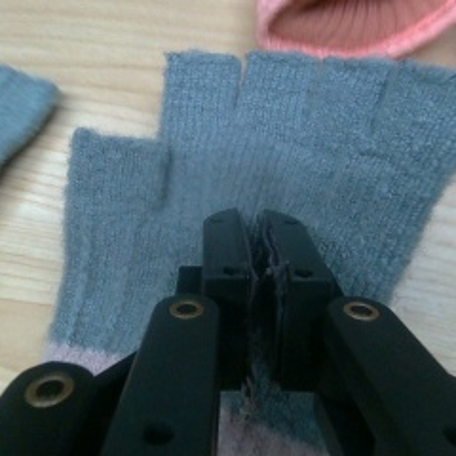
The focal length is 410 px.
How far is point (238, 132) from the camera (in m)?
0.118
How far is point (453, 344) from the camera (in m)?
0.133
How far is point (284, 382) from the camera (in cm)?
7.2
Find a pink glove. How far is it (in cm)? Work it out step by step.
Position in the image: (320, 27)
Endpoints: (257, 28), (445, 28)
Apparent size = 445 - 257 = 188 px
Physical size ~ 7.7 cm
Depth = focal length * physical size / apparent size = 410 * 7.7 / 188 = 16.8 cm
